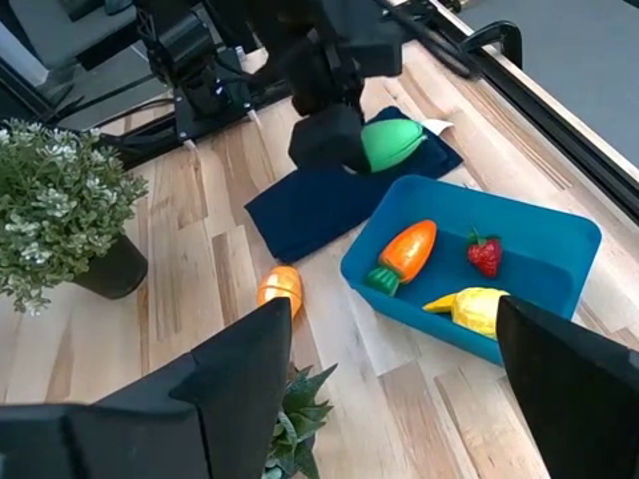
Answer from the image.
Q: Relative to the small strawberry at column 485, row 246, where is the carrot at column 405, row 254 along the camera's left/right, up/down and forward/back axes? In millimeters, please. No need to be exact. Positive means right and up and forward.
A: (-71, -8, 13)
Q: Looking at this image, is the carrot too wide for a gripper whose fingers open to 50 millimetres? Write 1 for yes and 0 for no.
A: 0
